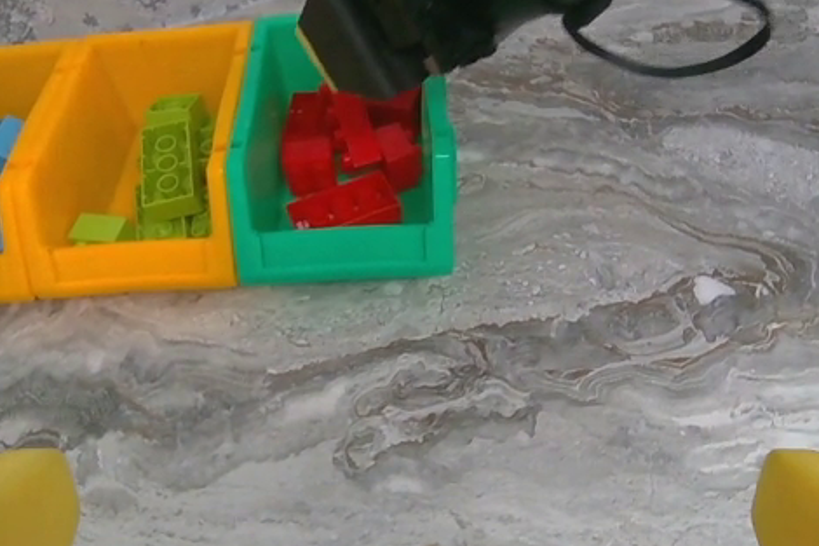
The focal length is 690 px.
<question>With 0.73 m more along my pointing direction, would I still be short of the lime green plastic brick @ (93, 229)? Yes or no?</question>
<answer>no</answer>
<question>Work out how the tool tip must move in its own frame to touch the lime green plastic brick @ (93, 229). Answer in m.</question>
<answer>left: 0.191, then down: 0.104, then forward: 0.299</answer>
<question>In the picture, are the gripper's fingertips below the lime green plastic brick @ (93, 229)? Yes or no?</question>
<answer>yes</answer>
